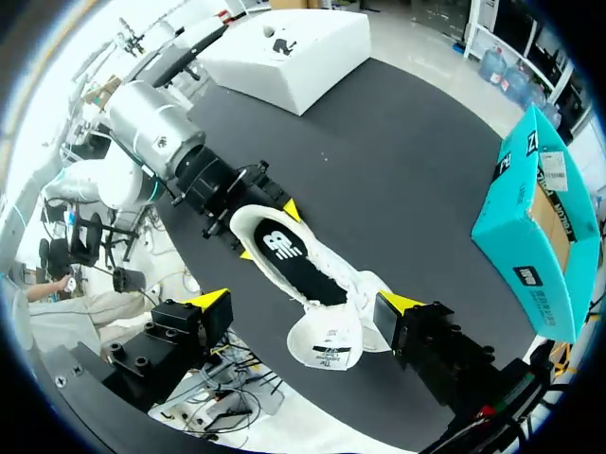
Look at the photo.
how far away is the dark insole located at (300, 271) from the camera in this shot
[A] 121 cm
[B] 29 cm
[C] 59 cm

B

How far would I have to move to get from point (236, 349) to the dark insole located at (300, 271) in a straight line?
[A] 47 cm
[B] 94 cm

B

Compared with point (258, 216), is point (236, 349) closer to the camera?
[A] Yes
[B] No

B

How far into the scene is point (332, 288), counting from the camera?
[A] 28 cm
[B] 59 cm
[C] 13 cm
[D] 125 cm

A

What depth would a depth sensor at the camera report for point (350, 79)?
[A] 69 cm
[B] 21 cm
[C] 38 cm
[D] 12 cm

C

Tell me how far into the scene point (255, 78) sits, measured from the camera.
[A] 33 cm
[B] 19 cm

A

